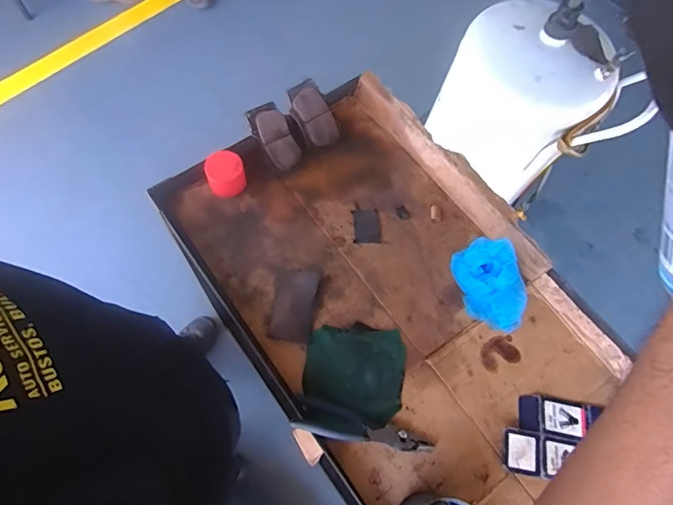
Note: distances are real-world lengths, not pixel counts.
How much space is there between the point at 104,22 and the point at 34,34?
30.7 cm

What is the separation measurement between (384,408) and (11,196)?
168.1cm

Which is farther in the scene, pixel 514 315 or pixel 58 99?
pixel 58 99

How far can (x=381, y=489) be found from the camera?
2.101ft

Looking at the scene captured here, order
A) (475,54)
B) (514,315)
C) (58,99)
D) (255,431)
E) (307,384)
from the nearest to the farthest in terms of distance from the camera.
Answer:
(307,384), (514,315), (475,54), (255,431), (58,99)

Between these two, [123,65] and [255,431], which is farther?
[123,65]

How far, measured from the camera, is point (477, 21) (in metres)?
1.234

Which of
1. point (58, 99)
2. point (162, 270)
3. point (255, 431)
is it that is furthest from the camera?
point (58, 99)

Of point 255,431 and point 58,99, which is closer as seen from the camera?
point 255,431

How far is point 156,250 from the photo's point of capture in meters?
1.696

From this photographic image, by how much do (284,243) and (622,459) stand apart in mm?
646

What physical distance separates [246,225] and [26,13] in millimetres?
2017

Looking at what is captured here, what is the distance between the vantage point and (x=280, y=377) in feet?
2.224

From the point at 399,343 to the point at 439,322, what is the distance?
0.075 meters

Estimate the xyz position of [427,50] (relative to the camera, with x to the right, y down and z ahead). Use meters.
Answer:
(0.409, -0.912, 2.122)

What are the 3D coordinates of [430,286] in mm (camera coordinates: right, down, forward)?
(151, 55, 762)

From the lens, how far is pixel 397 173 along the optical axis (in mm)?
854

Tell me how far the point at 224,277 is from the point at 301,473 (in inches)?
33.89

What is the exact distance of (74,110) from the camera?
185.9cm

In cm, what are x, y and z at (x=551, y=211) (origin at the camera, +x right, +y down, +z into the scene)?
(87.5, -16.8, 195.6)

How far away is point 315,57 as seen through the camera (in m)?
2.123

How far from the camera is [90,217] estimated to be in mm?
1715

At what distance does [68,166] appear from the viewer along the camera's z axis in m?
1.753
